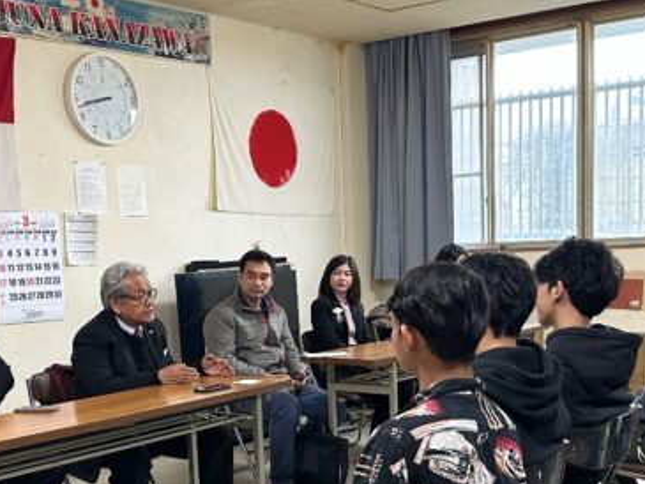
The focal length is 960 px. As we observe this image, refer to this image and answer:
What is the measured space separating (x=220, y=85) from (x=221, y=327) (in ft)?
6.77

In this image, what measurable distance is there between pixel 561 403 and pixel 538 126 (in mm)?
4585

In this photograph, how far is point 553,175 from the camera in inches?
262

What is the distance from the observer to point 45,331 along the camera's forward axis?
520 cm

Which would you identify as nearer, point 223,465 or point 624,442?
point 624,442

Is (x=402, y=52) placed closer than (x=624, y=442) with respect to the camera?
No

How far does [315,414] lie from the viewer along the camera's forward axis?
4920 mm

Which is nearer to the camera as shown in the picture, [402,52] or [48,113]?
[48,113]

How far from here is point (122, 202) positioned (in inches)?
223

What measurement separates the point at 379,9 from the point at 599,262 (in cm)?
373

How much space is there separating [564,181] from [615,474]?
3824 millimetres

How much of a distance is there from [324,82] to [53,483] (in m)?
4.21

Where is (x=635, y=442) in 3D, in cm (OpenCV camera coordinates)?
(93, 59, 280)

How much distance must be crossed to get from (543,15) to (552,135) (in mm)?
804

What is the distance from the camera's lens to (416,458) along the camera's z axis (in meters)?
1.64

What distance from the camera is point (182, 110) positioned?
6025mm

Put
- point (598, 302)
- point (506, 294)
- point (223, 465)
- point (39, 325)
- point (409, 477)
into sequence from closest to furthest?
point (409, 477) < point (506, 294) < point (598, 302) < point (223, 465) < point (39, 325)

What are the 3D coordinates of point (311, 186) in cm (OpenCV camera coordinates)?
(-8, -40, 702)

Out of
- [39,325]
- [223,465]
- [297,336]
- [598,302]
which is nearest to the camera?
[598,302]

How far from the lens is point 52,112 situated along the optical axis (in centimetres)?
530

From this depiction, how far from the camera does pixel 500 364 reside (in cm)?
223

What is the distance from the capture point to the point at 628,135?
6.34 metres

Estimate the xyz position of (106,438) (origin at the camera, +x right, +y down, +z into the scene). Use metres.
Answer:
(-0.74, 0.68, 3.26)
